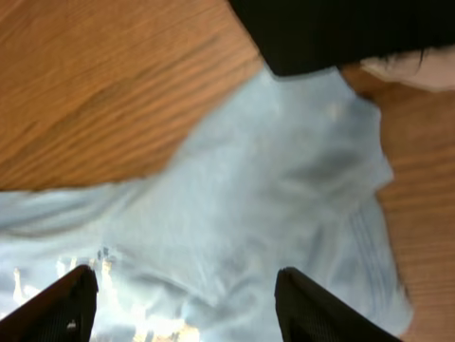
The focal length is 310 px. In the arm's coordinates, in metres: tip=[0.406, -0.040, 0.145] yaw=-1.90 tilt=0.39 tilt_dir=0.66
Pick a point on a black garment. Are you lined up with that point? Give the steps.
Black garment: at (313, 34)
Spot straight below the gripper: (251, 174)
Offset right in the picture ~ 0.032 m
Offset up in the picture ~ 0.079 m
Picture right, in the arm's axes = (cos(yaw), sin(yaw)) = (cos(-1.90), sin(-1.90)) = (-0.323, -0.946)
Picture up, in the arm's axes = (-sin(yaw), cos(yaw)) = (0.946, -0.323)
Move = offset right * picture right + offset up * picture up = 0.032 * (-0.323, -0.946) + 0.079 * (0.946, -0.323) = (0.064, -0.056) m
Goal = tip + move = (0.406, -0.040) + (0.064, -0.056) = (0.470, -0.096) m
Length of the move = sqrt(0.064**2 + (-0.056)**2) = 0.085 m
Lined up (within 0.02 m)? 0.085 >= 0.02, so no
